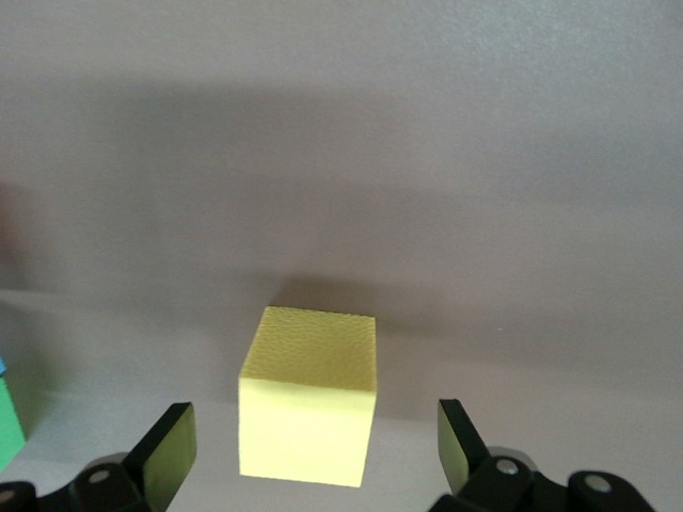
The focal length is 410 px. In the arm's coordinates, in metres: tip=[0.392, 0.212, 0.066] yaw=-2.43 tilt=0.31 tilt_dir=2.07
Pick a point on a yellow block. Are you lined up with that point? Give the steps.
Yellow block: pixel (310, 411)
Spot straight below the gripper: (320, 381)
Gap right in the picture ~ -0.005 m
Gap up in the picture ~ -0.010 m
Picture right, in the arm's axes = (cos(yaw), sin(yaw)) = (cos(-2.43), sin(-2.43)) = (-0.757, -0.653)
Picture up, in the arm's axes = (-sin(yaw), cos(yaw)) = (0.653, -0.757)
Move = gap right * picture right + gap up * picture up = -0.005 * (-0.757, -0.653) + (-0.010) * (0.653, -0.757) = (-0.003, 0.011) m
New position = tip + move = (0.392, 0.212) + (-0.003, 0.011) = (0.389, 0.223) m
Distance to move = sqrt((-0.003)**2 + 0.011**2) = 0.011 m
Lined up (within 0.02 m)? 0.011 < 0.02, so yes
